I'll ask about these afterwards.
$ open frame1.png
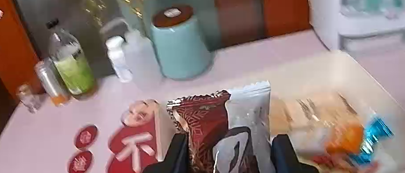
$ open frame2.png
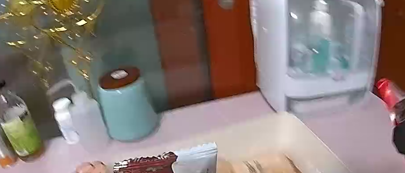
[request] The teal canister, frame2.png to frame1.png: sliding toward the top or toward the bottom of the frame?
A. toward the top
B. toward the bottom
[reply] A. toward the top
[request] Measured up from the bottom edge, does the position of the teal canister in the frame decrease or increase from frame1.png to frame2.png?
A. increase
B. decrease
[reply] B. decrease
